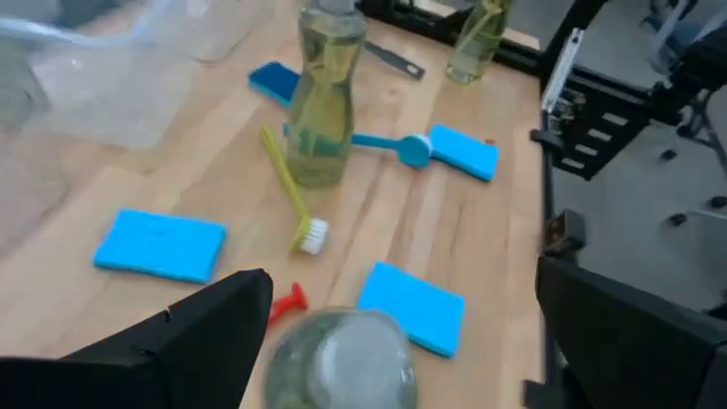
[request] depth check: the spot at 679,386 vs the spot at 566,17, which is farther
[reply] The spot at 566,17 is further away.
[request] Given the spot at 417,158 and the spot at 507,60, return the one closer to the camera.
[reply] The spot at 417,158, by the look of it.
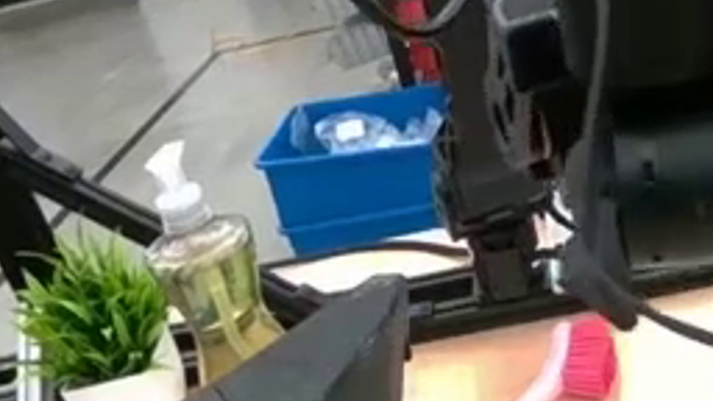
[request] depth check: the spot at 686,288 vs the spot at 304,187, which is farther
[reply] The spot at 304,187 is further away.
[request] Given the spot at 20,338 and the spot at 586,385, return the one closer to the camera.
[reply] The spot at 586,385, by the look of it.
